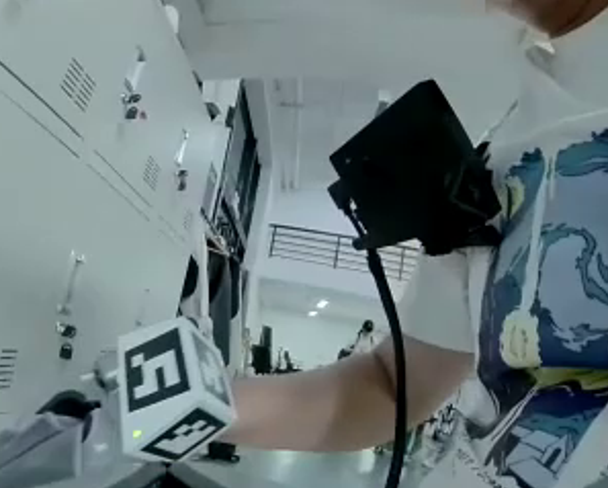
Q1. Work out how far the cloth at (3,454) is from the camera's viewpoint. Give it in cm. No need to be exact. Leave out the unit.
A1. 11

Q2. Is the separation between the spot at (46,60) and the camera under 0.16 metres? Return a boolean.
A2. False

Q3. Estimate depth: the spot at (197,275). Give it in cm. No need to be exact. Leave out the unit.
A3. 148

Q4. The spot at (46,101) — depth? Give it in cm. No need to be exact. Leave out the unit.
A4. 32

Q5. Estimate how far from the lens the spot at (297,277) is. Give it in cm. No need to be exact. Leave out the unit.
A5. 689

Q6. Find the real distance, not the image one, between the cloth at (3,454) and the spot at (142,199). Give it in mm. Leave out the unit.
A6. 583

